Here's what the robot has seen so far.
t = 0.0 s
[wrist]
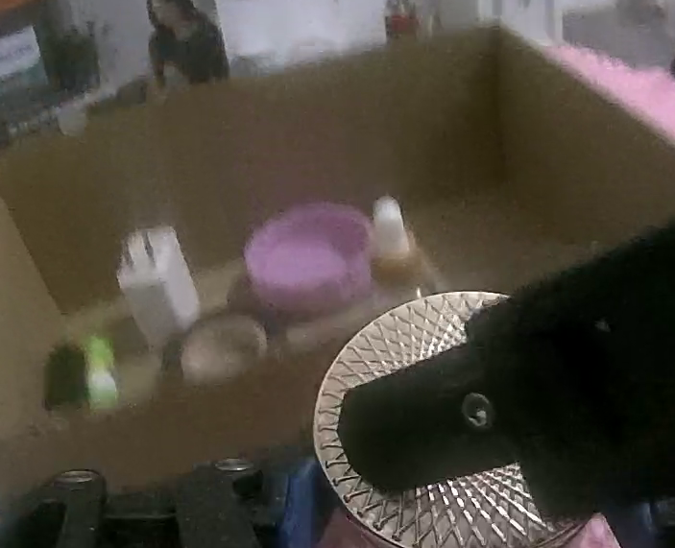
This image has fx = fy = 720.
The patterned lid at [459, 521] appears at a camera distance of 105 millimetres.
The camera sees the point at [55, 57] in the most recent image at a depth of 1054 millimetres.
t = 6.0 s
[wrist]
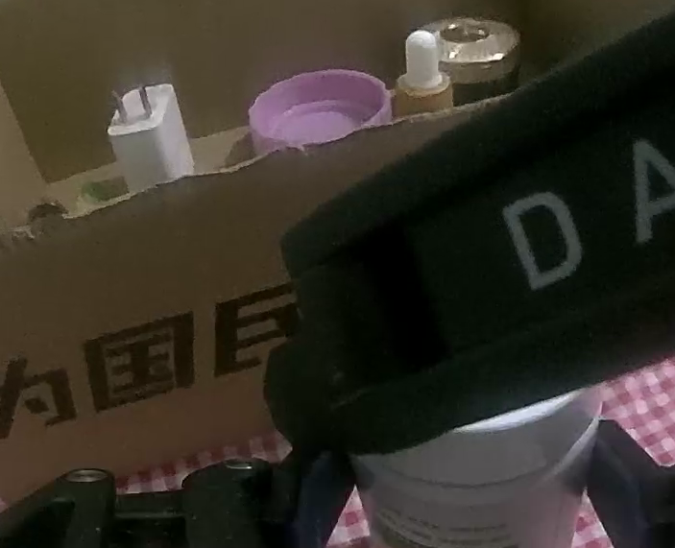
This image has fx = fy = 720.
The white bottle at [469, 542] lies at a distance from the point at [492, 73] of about 264 millimetres.
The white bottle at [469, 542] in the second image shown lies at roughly 117 millimetres from the camera.
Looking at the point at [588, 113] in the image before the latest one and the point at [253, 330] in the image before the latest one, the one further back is the point at [253, 330] in the image before the latest one.
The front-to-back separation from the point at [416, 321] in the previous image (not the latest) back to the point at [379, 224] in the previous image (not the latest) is 139 millimetres.
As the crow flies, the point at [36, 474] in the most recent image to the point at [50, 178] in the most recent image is 203 millimetres.
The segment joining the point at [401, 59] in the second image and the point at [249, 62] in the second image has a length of 85 millimetres.
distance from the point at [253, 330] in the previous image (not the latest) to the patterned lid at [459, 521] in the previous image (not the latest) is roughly 258 millimetres
